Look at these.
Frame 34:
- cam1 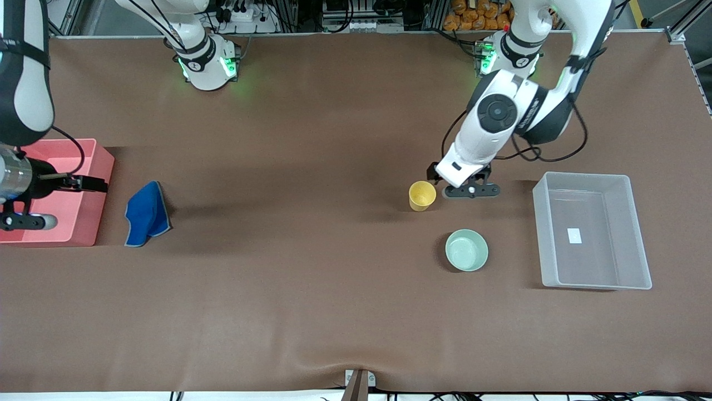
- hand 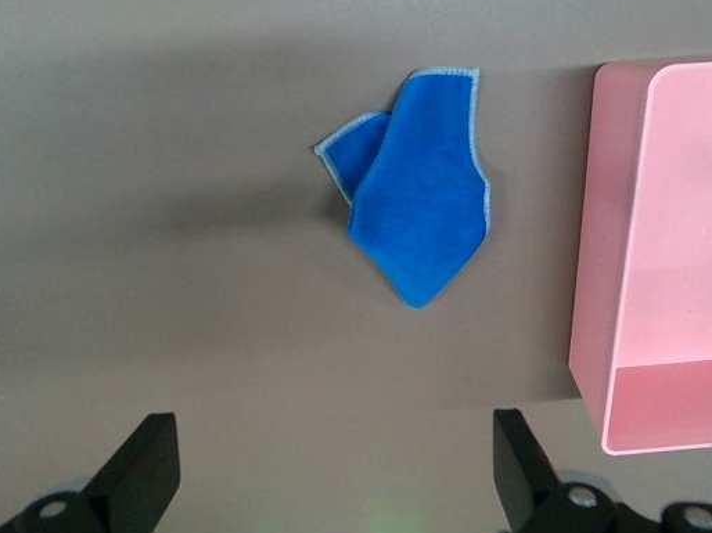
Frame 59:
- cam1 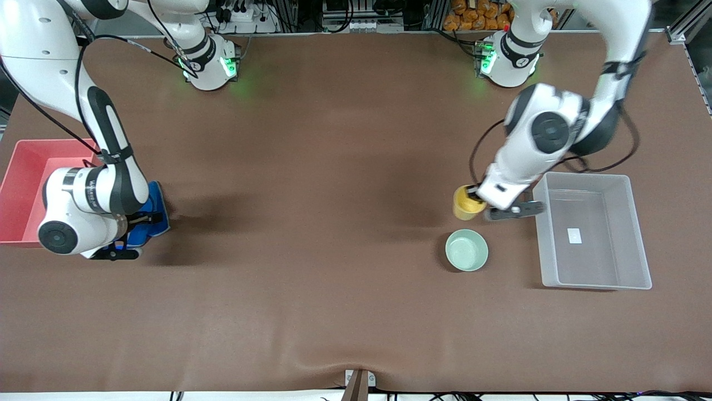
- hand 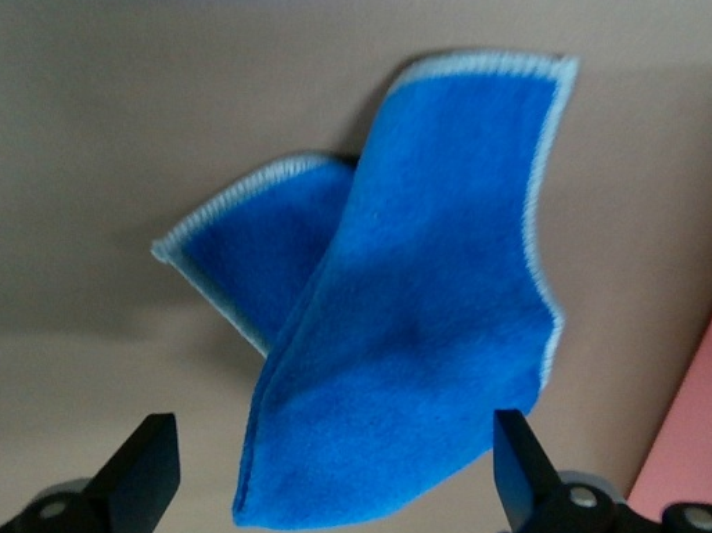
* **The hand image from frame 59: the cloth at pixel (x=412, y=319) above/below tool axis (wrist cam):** Up by 2.5 cm
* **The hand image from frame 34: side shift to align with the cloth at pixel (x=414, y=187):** Right by 4.7 cm
